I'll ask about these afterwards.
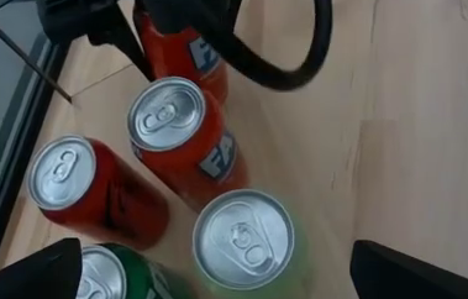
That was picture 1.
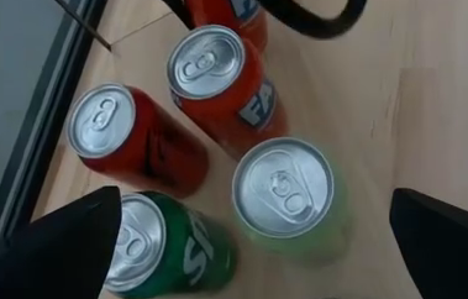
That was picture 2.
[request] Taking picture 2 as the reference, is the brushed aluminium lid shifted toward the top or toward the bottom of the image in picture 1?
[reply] toward the bottom
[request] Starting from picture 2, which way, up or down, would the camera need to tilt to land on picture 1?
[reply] up
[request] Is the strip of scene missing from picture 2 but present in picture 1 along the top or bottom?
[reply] top
